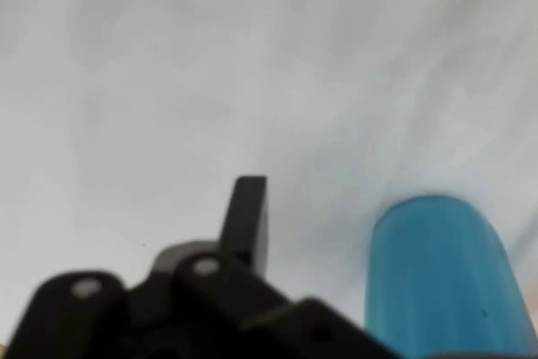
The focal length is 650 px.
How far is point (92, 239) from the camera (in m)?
0.292
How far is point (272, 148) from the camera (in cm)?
26.0
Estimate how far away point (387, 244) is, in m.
0.256
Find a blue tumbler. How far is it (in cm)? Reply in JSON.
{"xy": [446, 307], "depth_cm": 21.0}
